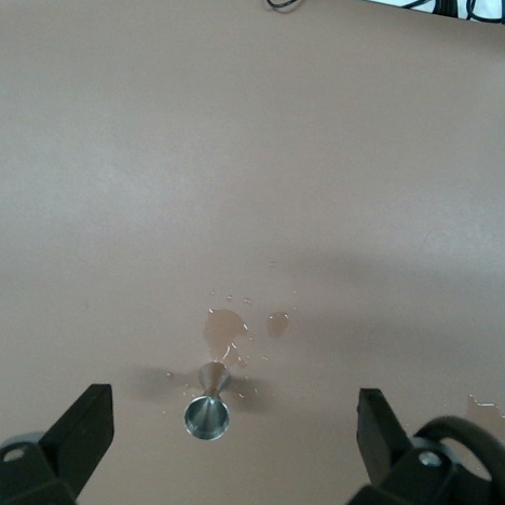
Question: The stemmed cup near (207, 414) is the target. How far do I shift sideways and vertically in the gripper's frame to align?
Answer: Left 4.8 centimeters, down 13.6 centimeters

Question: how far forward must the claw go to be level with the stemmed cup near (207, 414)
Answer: 26.8 centimeters

